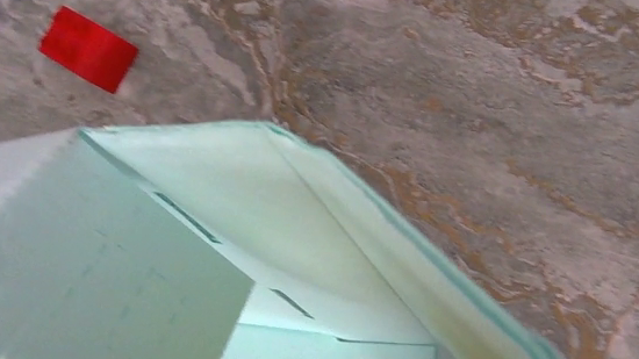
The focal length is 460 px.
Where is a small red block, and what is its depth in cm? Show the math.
Location: (80, 44)
Opposite edges: (50, 28), (126, 72)
Size in pixels = √((126 - 50)² + (72 - 28)²) = 88 px
True size ≈ 5.3 cm
Depth = focal length · true size / size in pixels = 460 · 5.3 / 88 = 27.7 cm
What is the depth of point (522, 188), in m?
0.200
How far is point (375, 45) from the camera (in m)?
0.229
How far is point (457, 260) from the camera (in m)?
0.204
